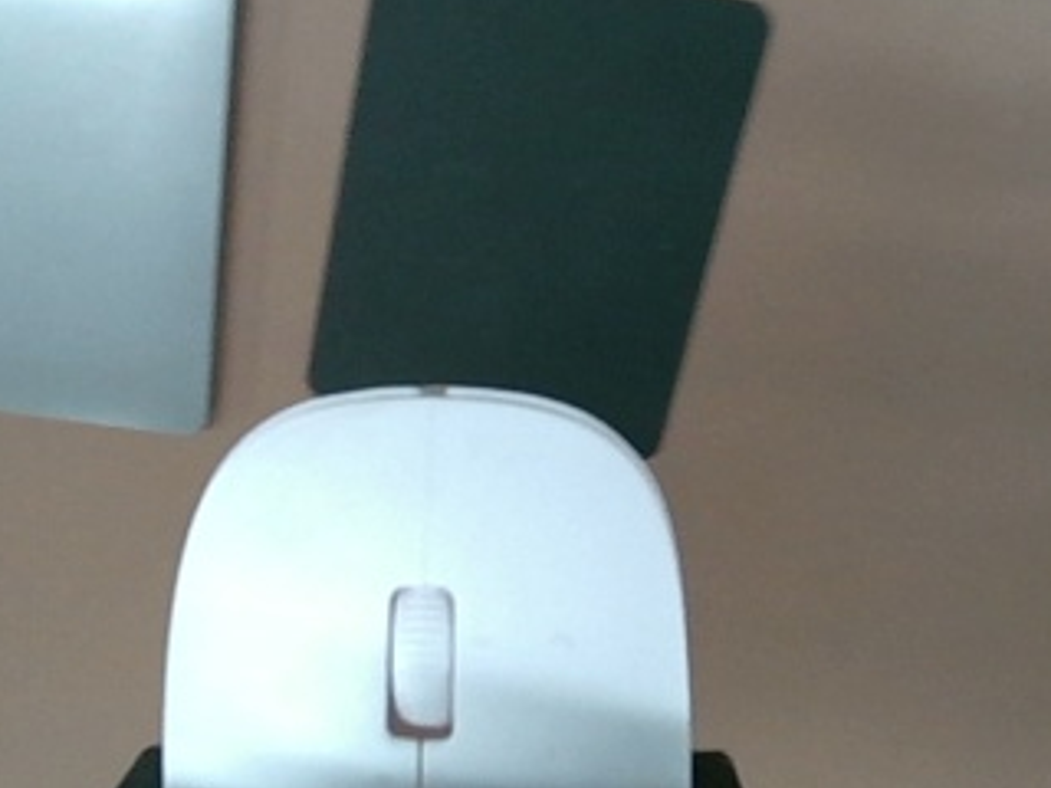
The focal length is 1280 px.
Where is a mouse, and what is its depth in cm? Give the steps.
Pixel: (425, 746)
Edge pixels: (165, 765), (688, 765)
Span in the image = 688 - 165 = 523 px
True span ≈ 5.7 cm
Depth = focal length · true span / span in the image = 1280 · 5.7 / 523 = 14.0 cm
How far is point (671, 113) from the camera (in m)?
0.54
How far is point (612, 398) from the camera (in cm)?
57.8
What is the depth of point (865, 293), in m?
0.56
